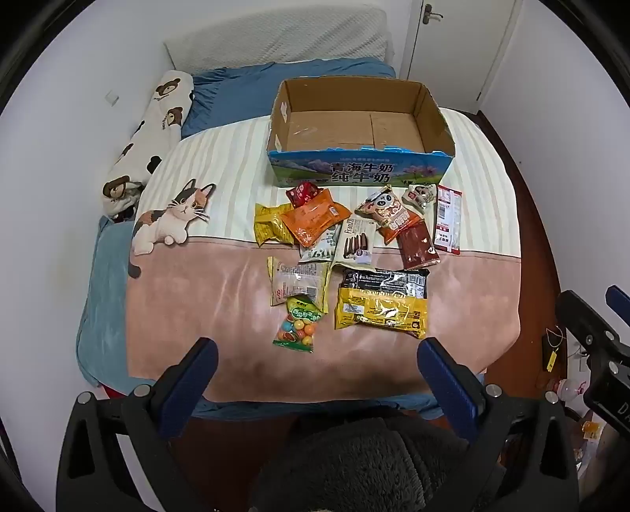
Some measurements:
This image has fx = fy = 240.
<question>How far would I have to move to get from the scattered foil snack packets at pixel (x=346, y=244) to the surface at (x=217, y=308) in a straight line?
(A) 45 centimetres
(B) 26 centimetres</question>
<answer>(B) 26 centimetres</answer>
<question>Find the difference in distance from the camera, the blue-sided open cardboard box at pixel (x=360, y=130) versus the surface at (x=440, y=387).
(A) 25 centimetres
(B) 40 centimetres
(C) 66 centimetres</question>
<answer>(B) 40 centimetres</answer>
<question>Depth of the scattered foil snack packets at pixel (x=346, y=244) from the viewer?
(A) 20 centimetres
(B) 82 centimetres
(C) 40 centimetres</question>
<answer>(C) 40 centimetres</answer>
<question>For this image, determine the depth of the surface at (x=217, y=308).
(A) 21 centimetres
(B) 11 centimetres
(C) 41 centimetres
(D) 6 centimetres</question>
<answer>(C) 41 centimetres</answer>
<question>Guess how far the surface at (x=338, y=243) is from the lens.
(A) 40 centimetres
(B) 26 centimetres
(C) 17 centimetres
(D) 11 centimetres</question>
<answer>(A) 40 centimetres</answer>
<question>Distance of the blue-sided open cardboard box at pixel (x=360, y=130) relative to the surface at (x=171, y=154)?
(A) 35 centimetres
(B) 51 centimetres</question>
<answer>(B) 51 centimetres</answer>
